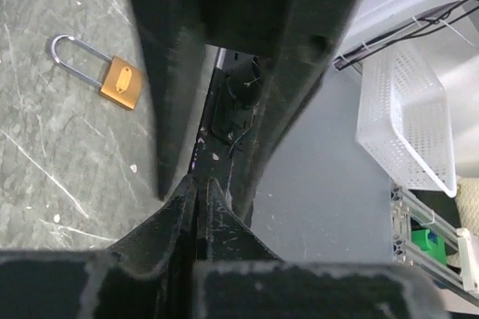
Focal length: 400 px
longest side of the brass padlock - 12cm
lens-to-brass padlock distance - 48cm
